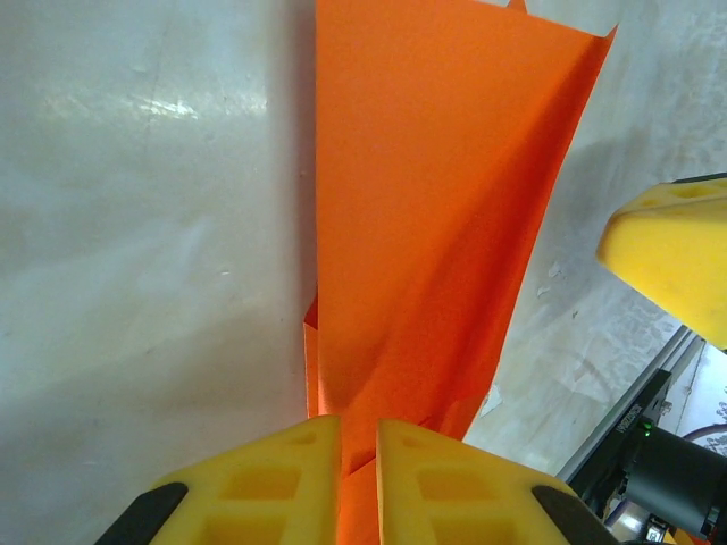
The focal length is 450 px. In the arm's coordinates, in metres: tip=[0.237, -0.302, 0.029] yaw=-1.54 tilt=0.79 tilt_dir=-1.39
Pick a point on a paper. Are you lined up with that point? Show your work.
Paper: at (432, 204)
Going straight down, the gripper lands at: (320, 412)
Error right in the image ≈ 0.036 m
Error up in the image ≈ 0.044 m
Image right, in the arm's axes = (cos(yaw), sin(yaw)) = (cos(-1.54), sin(-1.54)) = (0.031, -1.000)
Image up, in the arm's axes = (-sin(yaw), cos(yaw)) = (1.000, 0.031)
Move = error right × image right + error up × image up = 0.036 × (0.031, -1.000) + 0.044 × (1.000, 0.031) = (0.045, -0.035) m
Target = tip + move = (0.237, -0.302) + (0.045, -0.035) = (0.282, -0.337) m
Distance to move = √(0.045² + (-0.035)²) = 0.057 m
Lined up (within 0.02 m)? 0.057 ≥ 0.02, so no
